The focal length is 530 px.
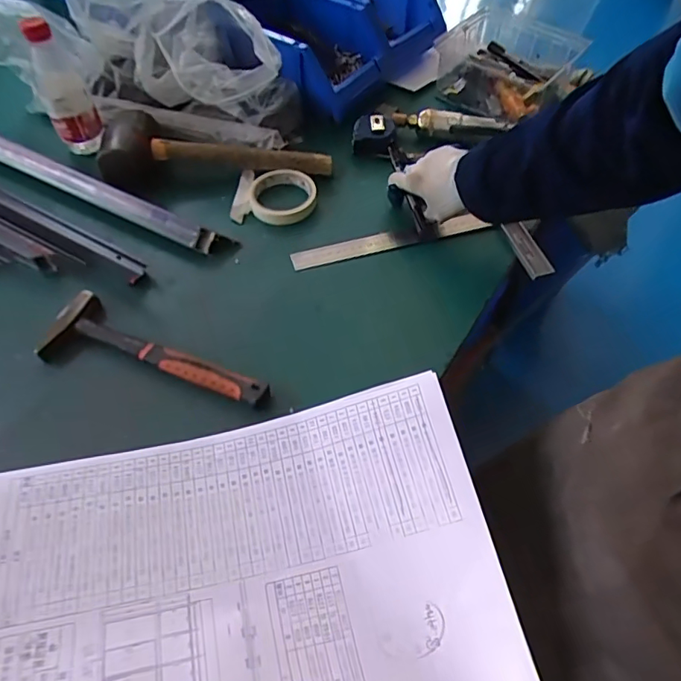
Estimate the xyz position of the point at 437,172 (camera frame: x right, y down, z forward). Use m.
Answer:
(0.116, -0.201, 0.629)

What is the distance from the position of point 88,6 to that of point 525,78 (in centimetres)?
64.6

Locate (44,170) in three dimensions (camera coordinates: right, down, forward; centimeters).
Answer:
(-38.5, -22.0, 68.4)

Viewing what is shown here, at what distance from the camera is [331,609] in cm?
29.4

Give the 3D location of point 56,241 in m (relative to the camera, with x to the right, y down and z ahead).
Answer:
(-0.334, -0.116, 0.620)

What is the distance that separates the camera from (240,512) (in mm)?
320

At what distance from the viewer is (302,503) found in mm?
324

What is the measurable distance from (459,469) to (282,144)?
1.925 feet

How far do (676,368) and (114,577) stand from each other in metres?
0.47

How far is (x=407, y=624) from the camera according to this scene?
0.29 m

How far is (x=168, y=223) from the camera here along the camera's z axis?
0.64 metres

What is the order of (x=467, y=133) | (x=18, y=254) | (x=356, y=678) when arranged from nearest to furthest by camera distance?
1. (x=356, y=678)
2. (x=18, y=254)
3. (x=467, y=133)

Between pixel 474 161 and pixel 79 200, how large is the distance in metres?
0.49

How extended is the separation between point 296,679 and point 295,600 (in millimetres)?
39

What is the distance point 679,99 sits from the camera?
13.03 inches

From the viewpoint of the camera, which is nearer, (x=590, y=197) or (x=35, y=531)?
(x=35, y=531)

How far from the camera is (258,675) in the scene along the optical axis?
0.26 metres

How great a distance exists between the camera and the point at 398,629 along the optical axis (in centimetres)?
29.2

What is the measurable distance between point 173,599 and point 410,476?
0.486 feet

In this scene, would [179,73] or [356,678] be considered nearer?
[356,678]

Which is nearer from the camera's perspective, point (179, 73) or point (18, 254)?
point (18, 254)

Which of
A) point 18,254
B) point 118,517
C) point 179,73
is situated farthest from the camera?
point 179,73

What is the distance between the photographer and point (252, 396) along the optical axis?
1.706 feet
